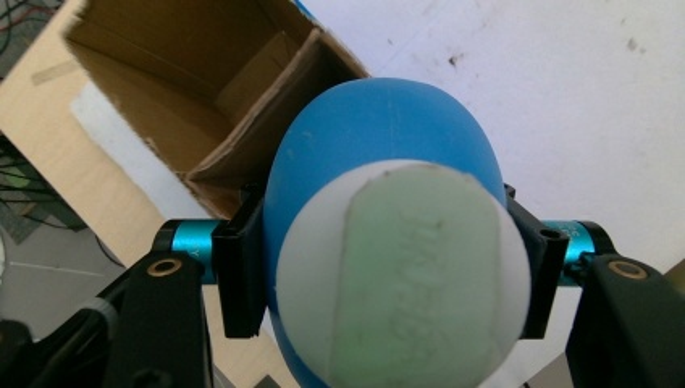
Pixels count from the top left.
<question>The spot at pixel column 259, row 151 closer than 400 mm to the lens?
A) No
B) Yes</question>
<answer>B</answer>
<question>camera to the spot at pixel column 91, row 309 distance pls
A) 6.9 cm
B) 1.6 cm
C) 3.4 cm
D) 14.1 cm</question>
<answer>A</answer>
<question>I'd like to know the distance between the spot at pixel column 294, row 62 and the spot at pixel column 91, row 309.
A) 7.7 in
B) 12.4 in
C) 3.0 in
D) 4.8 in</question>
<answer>D</answer>
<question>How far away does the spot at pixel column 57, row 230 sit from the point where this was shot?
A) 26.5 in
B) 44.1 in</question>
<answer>B</answer>
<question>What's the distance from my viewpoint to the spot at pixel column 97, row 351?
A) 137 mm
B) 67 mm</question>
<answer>B</answer>
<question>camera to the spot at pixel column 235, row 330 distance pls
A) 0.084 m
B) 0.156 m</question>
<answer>A</answer>
